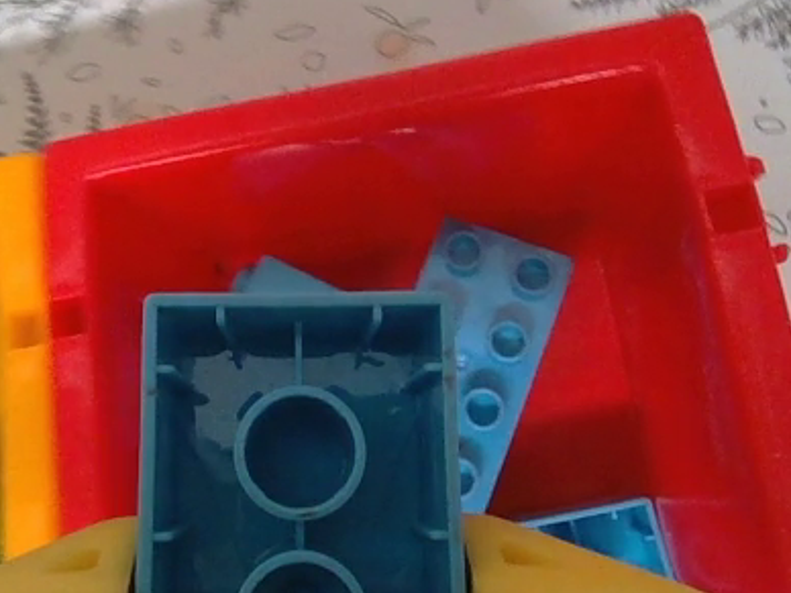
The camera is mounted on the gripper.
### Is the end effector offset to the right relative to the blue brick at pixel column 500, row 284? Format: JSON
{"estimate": false}

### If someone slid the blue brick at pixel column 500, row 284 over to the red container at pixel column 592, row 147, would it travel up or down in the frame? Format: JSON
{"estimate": "up"}

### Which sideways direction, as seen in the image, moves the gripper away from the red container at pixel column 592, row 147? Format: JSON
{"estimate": "left"}

